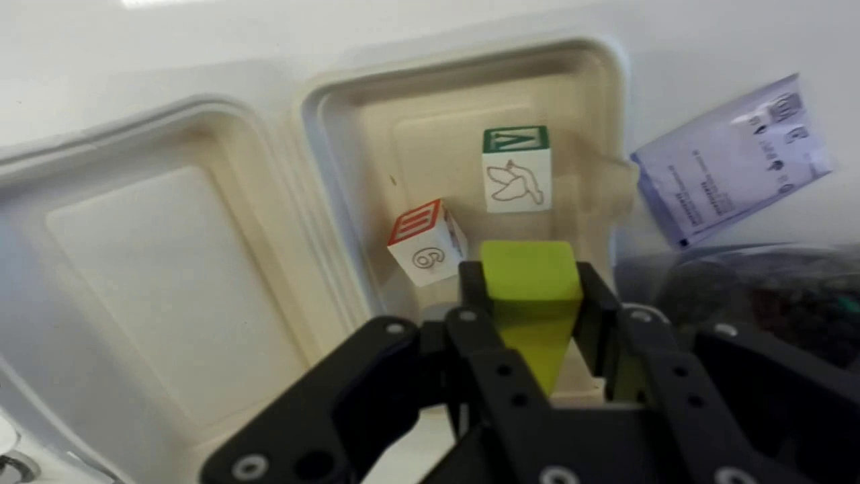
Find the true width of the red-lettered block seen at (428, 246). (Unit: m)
0.038 m.

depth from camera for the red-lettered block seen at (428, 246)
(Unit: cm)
25.2 cm.

